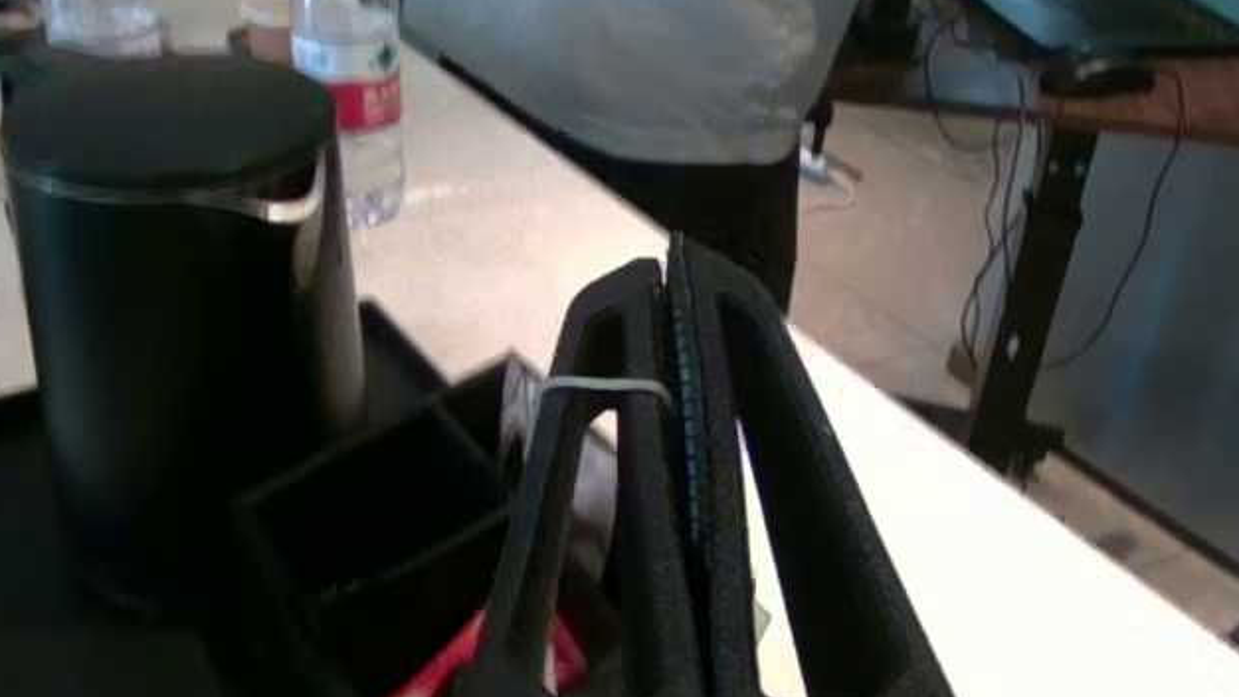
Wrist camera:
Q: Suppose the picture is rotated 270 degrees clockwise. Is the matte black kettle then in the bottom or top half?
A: bottom
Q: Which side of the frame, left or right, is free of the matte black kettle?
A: right
